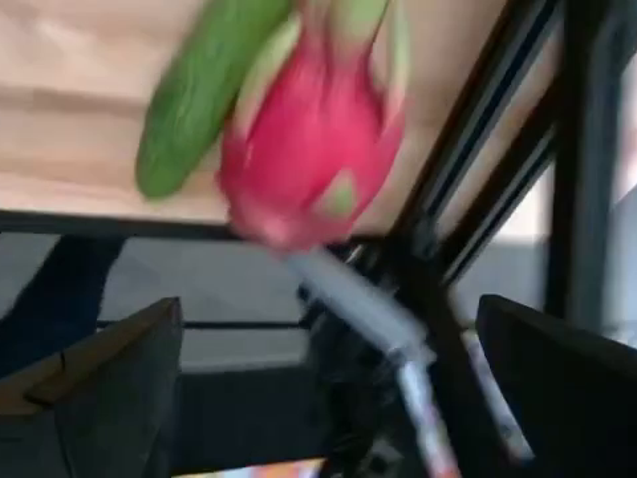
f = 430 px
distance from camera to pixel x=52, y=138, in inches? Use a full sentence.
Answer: The depth of pixel x=52, y=138 is 9.9 inches.
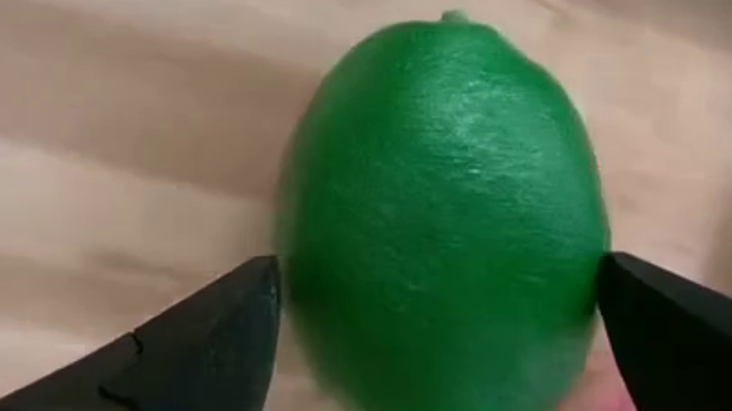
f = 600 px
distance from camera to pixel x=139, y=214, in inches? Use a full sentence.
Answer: The depth of pixel x=139, y=214 is 5.9 inches.
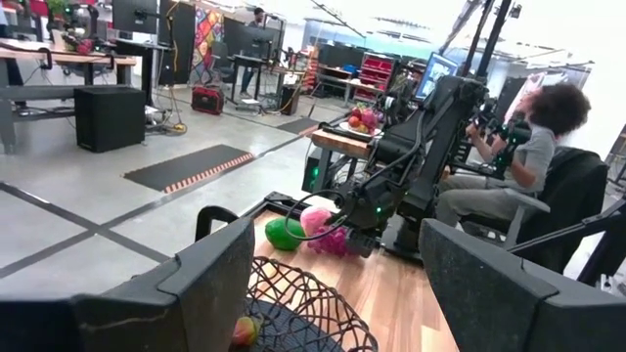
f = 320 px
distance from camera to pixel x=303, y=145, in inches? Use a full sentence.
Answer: The depth of pixel x=303, y=145 is 182.3 inches.
